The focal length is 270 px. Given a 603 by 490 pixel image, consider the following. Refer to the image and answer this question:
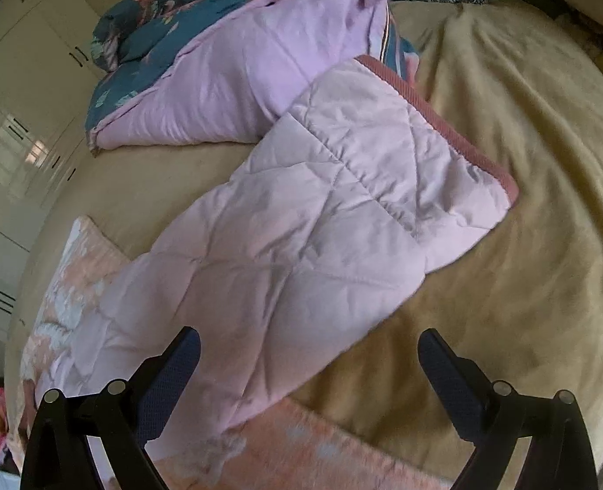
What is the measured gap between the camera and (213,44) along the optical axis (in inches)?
8.64

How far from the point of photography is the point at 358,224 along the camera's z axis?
0.420 feet

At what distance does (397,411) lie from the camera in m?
0.10

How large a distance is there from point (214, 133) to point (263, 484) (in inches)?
12.53

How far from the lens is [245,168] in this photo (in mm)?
185

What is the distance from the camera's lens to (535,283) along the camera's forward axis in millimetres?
92

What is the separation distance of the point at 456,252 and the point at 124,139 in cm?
65.3

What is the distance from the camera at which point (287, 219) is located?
5.69 inches

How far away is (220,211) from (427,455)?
0.595 ft

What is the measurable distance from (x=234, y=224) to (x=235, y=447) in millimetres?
129

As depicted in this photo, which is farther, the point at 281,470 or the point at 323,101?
the point at 323,101

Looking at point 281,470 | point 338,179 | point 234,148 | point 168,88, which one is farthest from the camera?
point 168,88

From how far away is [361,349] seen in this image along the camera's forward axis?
0.12 m

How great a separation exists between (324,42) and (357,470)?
10.83 inches

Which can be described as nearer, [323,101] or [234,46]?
[323,101]

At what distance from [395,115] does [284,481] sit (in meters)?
0.21

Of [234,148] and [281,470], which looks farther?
[234,148]

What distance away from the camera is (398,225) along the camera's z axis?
121 mm

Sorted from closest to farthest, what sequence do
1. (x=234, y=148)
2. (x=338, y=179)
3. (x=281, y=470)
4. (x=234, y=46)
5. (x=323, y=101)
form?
(x=281, y=470)
(x=338, y=179)
(x=323, y=101)
(x=234, y=46)
(x=234, y=148)

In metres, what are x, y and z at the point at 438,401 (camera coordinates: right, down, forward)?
(0.059, 0.067, 0.091)

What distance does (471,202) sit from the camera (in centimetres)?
11.2

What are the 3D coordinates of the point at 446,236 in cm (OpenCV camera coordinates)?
(6.9, -0.5, 11.5)

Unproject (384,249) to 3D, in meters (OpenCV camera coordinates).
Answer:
(0.038, 0.002, 0.118)
